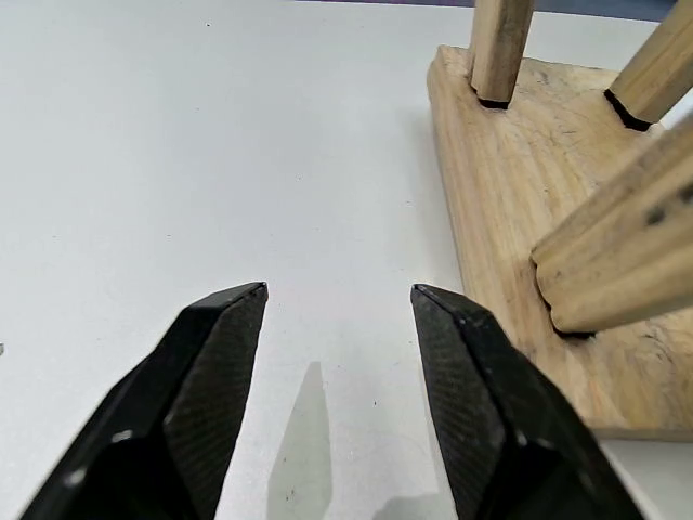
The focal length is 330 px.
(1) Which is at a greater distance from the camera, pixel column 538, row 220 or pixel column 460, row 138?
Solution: Pixel column 460, row 138.
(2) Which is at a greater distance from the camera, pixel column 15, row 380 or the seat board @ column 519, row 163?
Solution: The seat board @ column 519, row 163.
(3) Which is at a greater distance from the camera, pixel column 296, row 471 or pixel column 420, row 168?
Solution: Pixel column 420, row 168.
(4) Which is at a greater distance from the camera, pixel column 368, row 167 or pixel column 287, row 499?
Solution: Pixel column 368, row 167.
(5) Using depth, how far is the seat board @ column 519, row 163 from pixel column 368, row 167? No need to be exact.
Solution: Around 8 cm.
